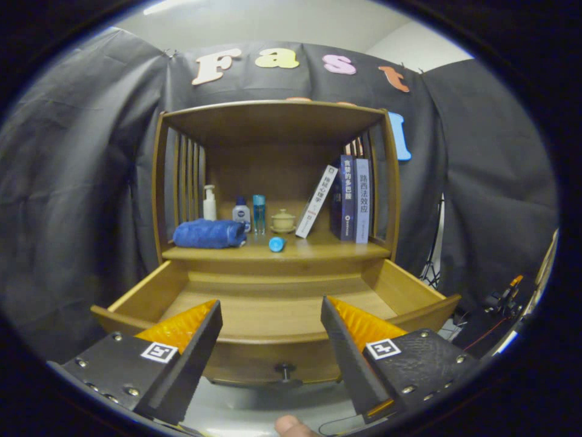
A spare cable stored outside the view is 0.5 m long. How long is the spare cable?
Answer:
0.5 m
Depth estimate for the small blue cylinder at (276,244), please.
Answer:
The small blue cylinder at (276,244) is at a depth of 44.4 cm.
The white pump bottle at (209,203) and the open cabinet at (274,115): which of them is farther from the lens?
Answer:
Seen from the camera, of the white pump bottle at (209,203) and the open cabinet at (274,115) the further one is the white pump bottle.
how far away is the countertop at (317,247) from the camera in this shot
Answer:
From where the picture was taken, the countertop at (317,247) is about 48.0 cm away.
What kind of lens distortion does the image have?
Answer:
Fisheye, with dark rounded edges
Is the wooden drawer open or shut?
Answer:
Open
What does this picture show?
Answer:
A gripper with two jaws faces a small wooden shelf unit holding bottles, a lidded pot, a blue cloth and some books, with black fabric hanging behind it.
